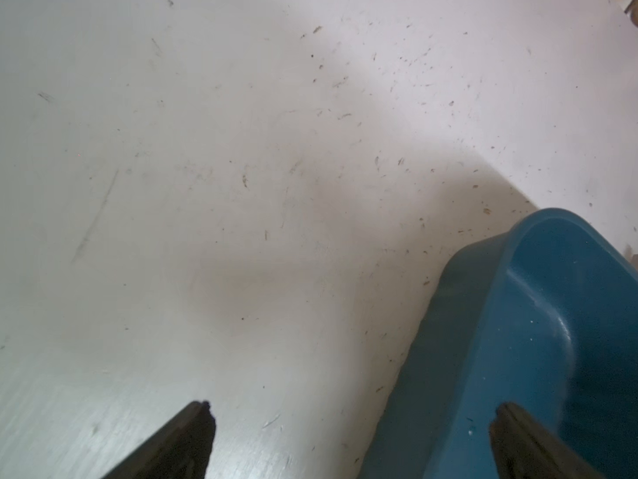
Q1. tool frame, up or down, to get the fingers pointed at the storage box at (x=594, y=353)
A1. Down

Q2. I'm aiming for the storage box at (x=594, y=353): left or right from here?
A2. Right

